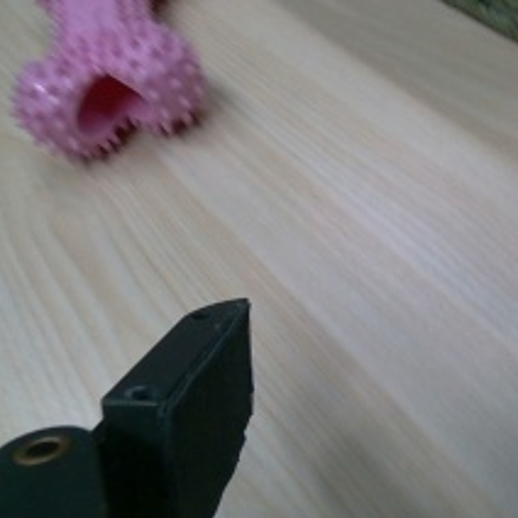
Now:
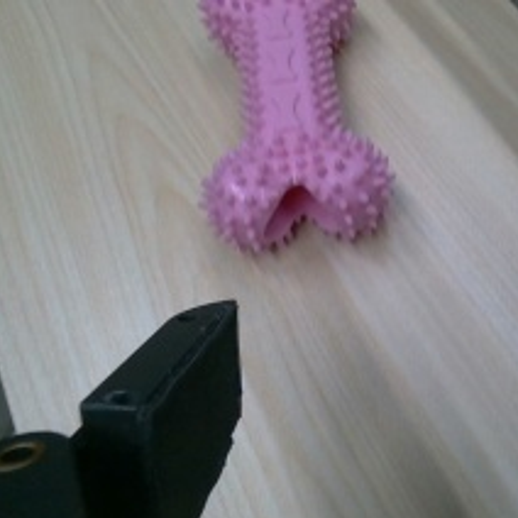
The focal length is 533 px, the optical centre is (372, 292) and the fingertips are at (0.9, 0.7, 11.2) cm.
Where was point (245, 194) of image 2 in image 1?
[46, 84]
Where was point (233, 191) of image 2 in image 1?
[35, 86]
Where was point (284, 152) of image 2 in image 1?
[85, 48]
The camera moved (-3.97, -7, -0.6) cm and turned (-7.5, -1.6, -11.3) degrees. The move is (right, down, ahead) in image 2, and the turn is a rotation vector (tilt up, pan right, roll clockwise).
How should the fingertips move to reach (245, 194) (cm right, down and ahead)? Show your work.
Same point in image 1: (46, 84)
Lens distortion: small
Corrected for the turn = (46, 84) rotated by (7.5, 1.6, 11.3) degrees = (100, -60)
Parallax in y = -60 - 194 = -254 px
Pixels from centre = -60 - 292 = -352 px
Depth = (focal length * move down - pixels from centre * move ahead) / parallax = (533 * (-7) - (-352) * (-0.6)) / (-254) = (-3731 - 211.2) / (-254) = -3942.2 / (-254) = 15.5 cm
Right of the camera = (x - centre x) * depth / focal length = (245 - 372) * 15.5 / 533 = -3.7 cm
Down from the camera = (y - centre y) * depth / focal length = (194 - 292) * 15.5 / 533 = -2.8 cm
From the fingertips = (right, down, depth) - fingertips = (-3.7, -2.8, 15.5) - (0.9, 0.7, 11.2) = (-4.6, -3.5, 4.3) cm
Is that point where the fingertips would close? no
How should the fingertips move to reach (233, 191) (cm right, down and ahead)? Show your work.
Same point in image 1: (35, 86)
Lens distortion: small
Corrected for the turn = (35, 86) rotated by (7.5, 1.6, 11.3) degrees = (89, -60)
Parallax in y = -60 - 191 = -251 px
Pixels from centre = -60 - 292 = -352 px
Depth = (focal length * move down - pixels from centre * move ahead) / parallax = (533 * (-7) - (-352) * (-0.6)) / (-251) = (-3731 - 211.2) / (-251) = -3942.2 / (-251) = 15.7 cm
Right of the camera = (x - centre x) * depth / focal length = (233 - 372) * 15.7 / 533 = -4.1 cm
Down from the camera = (y - centre y) * depth / focal length = (191 - 292) * 15.7 / 533 = -3.0 cm
From the fingertips = (right, down, depth) - fingertips = (-4.1, -3.0, 15.7) - (0.9, 0.7, 11.2) = (-5.0, -3.7, 4.5) cm
Is that point where the fingertips would close? no
